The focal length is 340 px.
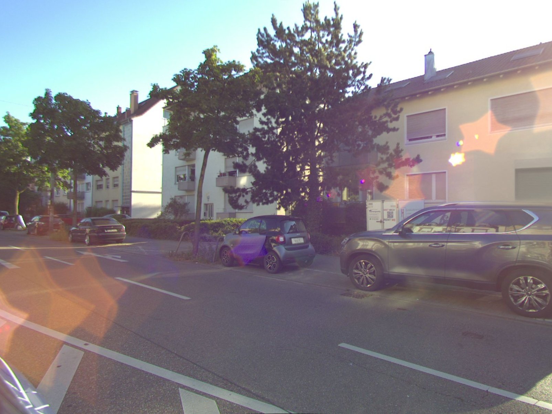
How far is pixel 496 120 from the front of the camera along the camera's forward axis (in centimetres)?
1557

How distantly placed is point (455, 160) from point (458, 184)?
3.80 ft

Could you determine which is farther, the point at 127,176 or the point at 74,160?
the point at 127,176

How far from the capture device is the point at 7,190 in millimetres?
40818

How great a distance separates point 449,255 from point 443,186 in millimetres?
12462

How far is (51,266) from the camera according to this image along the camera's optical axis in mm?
10168

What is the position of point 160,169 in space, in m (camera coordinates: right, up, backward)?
(-13.93, 4.44, -42.14)

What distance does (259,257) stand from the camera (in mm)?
9276

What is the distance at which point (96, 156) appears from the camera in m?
19.7

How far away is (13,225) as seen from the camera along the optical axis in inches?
1295

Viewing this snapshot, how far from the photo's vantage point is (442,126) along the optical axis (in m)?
17.2

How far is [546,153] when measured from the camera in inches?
557

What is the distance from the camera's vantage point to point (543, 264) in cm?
517

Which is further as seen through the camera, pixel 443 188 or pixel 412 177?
pixel 412 177

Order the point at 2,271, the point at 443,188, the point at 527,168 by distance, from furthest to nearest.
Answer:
the point at 443,188
the point at 527,168
the point at 2,271

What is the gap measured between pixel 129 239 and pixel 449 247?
20054mm

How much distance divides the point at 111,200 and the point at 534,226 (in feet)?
148

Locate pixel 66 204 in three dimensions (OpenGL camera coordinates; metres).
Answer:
(-33.22, 0.43, -55.63)

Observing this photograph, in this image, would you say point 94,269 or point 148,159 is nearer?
point 94,269

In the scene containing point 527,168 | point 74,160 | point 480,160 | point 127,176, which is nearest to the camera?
point 527,168

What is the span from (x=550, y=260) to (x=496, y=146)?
40.7ft

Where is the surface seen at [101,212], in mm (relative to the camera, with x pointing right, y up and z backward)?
(-20922, -677, -41982)

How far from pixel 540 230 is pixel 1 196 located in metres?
55.1
